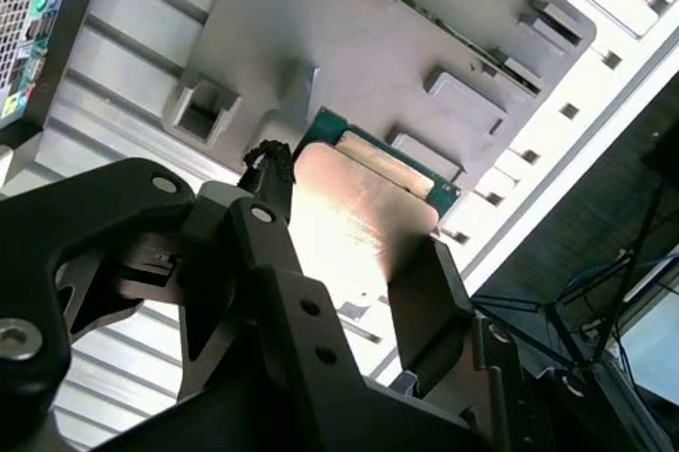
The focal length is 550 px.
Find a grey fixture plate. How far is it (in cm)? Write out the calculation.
Pixel: (292, 6)
Opposite edges: (199, 37), (570, 67)
Apparent size = sqrt((570 - 199)^2 + (67 - 37)^2) = 372 px
True size ≈ 24.3 cm
Depth = focal length * true size / apparent size = 550 * 24.3 / 372 = 35.9 cm
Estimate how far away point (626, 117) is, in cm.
37.6
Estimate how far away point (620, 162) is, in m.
1.256
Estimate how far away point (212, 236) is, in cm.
10.9
